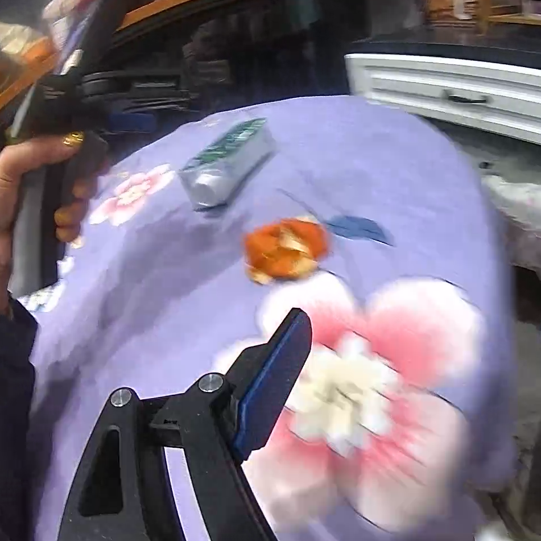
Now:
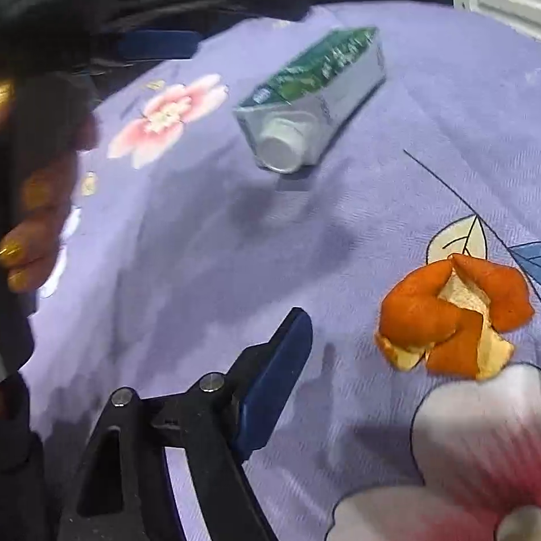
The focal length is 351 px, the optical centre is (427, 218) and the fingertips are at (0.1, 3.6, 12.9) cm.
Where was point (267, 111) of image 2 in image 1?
[196, 171]
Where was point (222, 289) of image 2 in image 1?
[177, 280]
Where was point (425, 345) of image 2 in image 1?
[268, 264]
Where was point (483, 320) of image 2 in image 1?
[300, 253]
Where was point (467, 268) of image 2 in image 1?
[291, 227]
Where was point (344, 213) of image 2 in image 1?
[244, 228]
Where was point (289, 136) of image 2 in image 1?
[210, 182]
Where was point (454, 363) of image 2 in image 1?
[283, 273]
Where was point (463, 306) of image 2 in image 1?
[291, 248]
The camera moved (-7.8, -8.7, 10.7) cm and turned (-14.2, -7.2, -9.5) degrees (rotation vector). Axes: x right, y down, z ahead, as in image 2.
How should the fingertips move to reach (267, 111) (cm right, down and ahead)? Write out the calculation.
Same point in image 1: (196, 171)
Lens distortion: too large to triangulate
Estimated depth ≈ 17.2 cm
Right of the camera ≈ -8.8 cm
Down from the camera ≈ -5.9 cm
Offset = (right, down, depth) - fingertips = (-8.8, -5.9, 17.2) - (0.1, 3.6, 12.9) = (-8.9, -9.5, 4.3) cm
Between the fingers? no
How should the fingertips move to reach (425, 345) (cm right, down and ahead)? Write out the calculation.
Same point in image 1: (268, 264)
Lens distortion: noticeable, but triangulation still works here
Without the rotation = (268, 264) rotated by (14.2, 7.2, 9.5) degrees = (320, 154)
Parallax in y = 154 - 345 = -191 px
Pixels from centre = 154 - 218 = -64 px
Depth = (focal length · move down - pixels from centre · move ahead) / parallax = (351 · (-8.7) - (-64) · 10.7) / (-191) = (-3053.7 - (-684.8)) / (-191) = -2368.9 / (-191) = 12.4 cm
Right of the camera ≈ -0.1 cm
Down from the camera ≈ 4.7 cm
Offset = (right, down, depth) - fingertips = (-0.1, 4.7, 12.4) - (0.1, 3.6, 12.9) = (-0.2, 1.1, -0.5) cm
Between the fingers? yes
